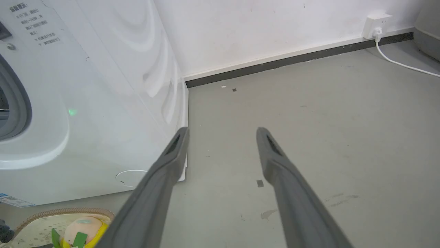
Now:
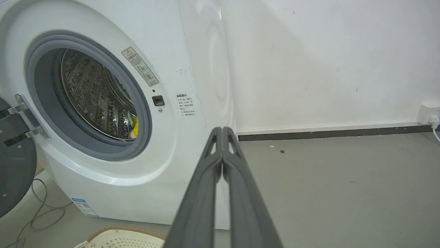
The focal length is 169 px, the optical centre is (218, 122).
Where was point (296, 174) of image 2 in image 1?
[249, 110]
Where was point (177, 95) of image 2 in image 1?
[12, 9]
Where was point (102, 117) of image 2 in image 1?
out of view
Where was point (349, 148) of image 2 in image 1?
[299, 74]
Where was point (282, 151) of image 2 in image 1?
[234, 90]
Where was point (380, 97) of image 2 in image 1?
[328, 13]
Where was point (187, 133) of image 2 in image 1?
[65, 75]
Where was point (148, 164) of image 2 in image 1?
[49, 133]
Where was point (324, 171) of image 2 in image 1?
[276, 101]
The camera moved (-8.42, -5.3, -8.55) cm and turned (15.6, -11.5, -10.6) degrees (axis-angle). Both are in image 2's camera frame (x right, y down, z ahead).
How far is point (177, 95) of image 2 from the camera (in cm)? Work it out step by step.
Match in image 1: (12, 9)
Lens distortion: too large to triangulate
Depth: about 32.2 cm
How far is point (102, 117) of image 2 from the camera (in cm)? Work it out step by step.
Match in image 1: out of view, so can't triangulate
Depth: about 59.5 cm
